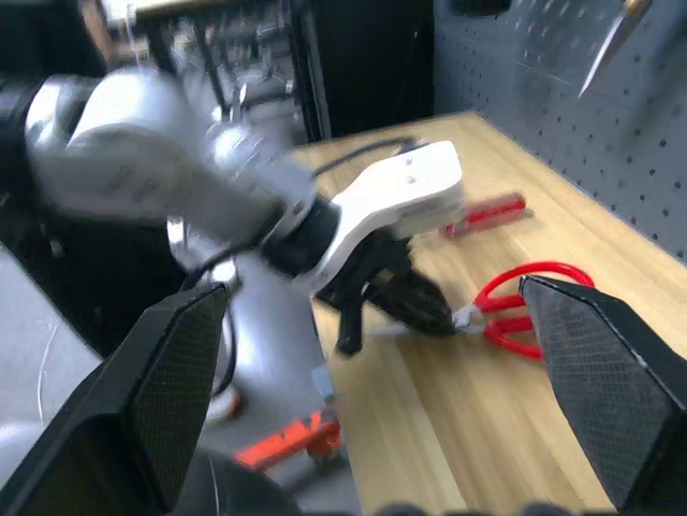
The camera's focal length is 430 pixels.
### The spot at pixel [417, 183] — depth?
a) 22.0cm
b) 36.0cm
a

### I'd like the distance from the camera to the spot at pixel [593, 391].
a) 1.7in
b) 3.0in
b

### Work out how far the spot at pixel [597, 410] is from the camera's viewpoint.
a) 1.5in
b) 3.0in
b

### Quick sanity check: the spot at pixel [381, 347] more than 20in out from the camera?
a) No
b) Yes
a

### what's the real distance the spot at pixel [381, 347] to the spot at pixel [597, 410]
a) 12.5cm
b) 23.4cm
b

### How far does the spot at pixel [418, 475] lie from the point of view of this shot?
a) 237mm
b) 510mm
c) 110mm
a

